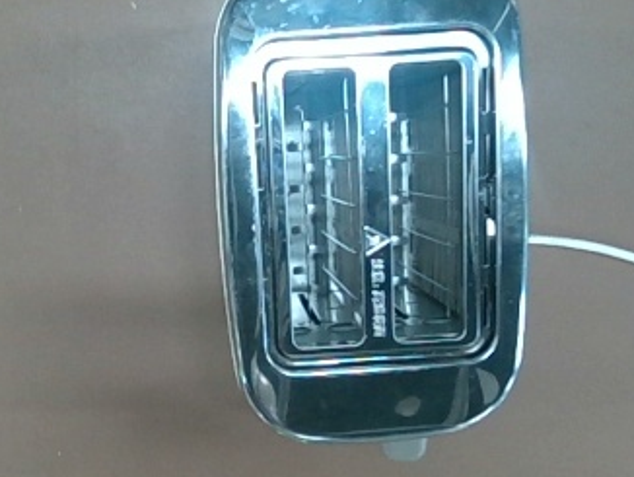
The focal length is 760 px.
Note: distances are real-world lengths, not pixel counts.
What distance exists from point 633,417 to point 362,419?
0.322 meters

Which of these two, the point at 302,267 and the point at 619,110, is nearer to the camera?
the point at 302,267

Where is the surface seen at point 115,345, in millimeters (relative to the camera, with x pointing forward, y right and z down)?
(558, -154, 82)

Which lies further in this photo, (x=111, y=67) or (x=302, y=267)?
(x=111, y=67)

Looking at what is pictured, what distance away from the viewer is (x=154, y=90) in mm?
544

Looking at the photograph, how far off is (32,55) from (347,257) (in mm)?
284

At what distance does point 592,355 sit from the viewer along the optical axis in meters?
0.611

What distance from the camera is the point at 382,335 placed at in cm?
39.2

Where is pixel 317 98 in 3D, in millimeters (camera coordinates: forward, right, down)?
(417, -1, -76)

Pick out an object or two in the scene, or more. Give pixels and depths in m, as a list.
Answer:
- toaster (374, 195): 0.386 m

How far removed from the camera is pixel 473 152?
0.393 metres

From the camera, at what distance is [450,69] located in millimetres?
392

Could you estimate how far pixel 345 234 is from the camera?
1.411ft

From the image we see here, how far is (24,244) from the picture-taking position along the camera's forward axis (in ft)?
1.775

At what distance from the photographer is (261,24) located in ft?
1.212

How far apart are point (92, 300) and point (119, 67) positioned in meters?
0.174

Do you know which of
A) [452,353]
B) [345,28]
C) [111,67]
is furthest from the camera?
[111,67]

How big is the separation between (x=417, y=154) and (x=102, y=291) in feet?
0.836
